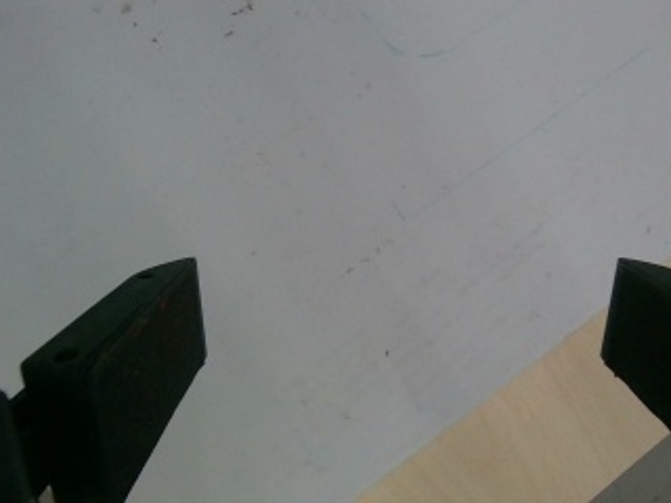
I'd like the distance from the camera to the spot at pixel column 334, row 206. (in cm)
The z-distance from the camera to the spot at pixel column 334, row 206 is 27.3 cm.
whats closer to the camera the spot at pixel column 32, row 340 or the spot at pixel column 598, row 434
Comparing how far the spot at pixel column 32, row 340 and the spot at pixel column 598, row 434 are from the camera, the nearer is the spot at pixel column 32, row 340.
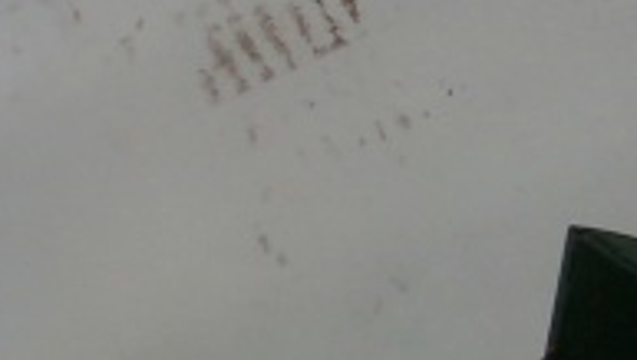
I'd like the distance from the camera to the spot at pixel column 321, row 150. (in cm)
The z-distance from the camera to the spot at pixel column 321, row 150 is 30.4 cm.
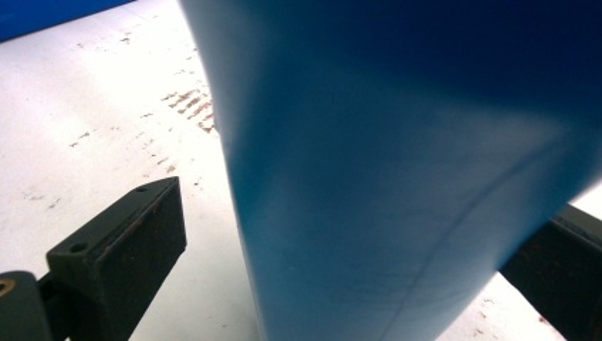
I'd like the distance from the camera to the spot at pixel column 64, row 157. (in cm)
The z-distance from the camera to the spot at pixel column 64, row 157 is 20.8 cm.
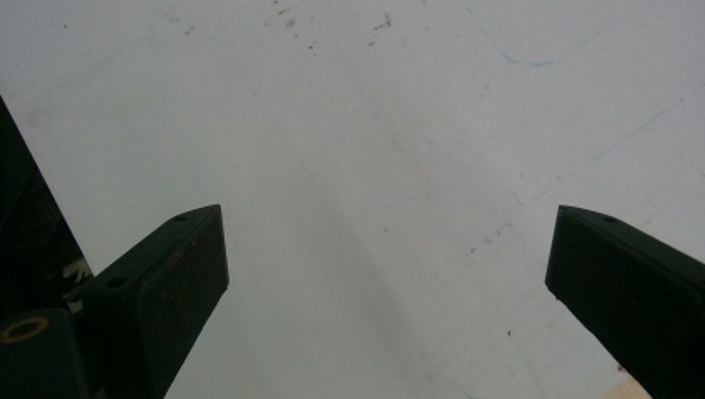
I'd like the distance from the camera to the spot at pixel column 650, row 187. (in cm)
The z-distance from the camera to the spot at pixel column 650, row 187 is 24.5 cm.
